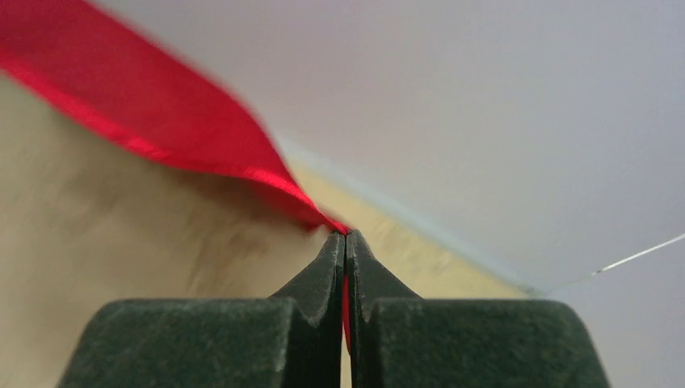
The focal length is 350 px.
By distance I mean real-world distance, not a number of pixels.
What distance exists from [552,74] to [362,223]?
1.187 ft

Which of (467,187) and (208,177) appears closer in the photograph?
(208,177)

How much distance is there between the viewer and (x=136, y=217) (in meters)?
0.47

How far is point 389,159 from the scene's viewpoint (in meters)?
0.62

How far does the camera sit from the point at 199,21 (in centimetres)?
54.6

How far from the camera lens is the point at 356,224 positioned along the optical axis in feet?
2.03

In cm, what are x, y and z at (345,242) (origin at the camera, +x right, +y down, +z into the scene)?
(-0.1, 1.5, 12.5)

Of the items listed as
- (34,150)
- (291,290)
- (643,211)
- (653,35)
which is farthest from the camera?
(643,211)

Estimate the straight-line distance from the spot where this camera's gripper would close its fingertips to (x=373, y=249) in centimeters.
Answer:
46.4

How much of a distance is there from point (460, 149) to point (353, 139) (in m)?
0.18

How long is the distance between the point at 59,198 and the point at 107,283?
13.2cm

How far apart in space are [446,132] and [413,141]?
56 mm

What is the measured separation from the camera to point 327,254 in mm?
113

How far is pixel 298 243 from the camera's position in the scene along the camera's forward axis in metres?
0.55

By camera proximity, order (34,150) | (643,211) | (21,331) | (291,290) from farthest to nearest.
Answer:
(643,211) > (34,150) > (21,331) > (291,290)

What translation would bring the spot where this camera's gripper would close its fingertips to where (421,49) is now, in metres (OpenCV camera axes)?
(0.101, -0.222, 0.331)

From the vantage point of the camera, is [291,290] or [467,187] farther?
[467,187]

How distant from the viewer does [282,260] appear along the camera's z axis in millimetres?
522

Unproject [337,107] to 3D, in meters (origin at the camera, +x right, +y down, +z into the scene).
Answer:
(-0.020, -0.153, 0.580)

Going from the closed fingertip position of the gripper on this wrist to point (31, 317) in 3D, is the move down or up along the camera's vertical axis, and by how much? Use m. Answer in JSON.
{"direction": "down", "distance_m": 0.109}

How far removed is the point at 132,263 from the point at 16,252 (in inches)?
4.49

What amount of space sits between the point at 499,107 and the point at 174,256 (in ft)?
1.62

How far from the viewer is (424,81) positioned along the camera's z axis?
50.9 centimetres

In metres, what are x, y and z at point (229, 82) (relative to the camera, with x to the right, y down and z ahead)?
(-0.208, -0.204, 0.609)

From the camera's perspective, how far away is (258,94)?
60.7 centimetres

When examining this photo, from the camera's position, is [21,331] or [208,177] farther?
[208,177]

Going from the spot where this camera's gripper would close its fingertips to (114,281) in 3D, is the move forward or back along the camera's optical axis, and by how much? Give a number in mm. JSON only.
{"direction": "forward", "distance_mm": 266}
